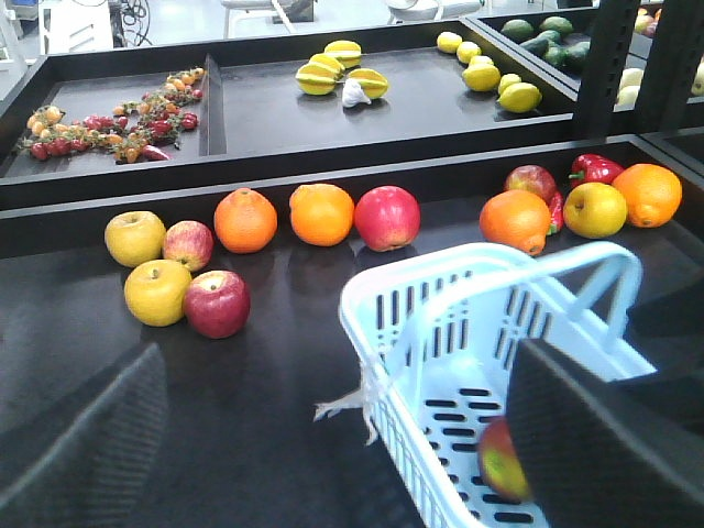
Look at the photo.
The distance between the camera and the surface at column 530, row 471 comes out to 11 centimetres.
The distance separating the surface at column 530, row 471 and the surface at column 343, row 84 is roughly 132 centimetres.
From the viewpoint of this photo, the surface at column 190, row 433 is 55 centimetres away.
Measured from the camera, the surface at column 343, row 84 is 136 centimetres away.
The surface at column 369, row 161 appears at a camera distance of 95 centimetres.
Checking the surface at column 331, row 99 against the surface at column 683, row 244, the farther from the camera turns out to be the surface at column 331, row 99.
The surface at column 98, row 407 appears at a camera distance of 9 centimetres.
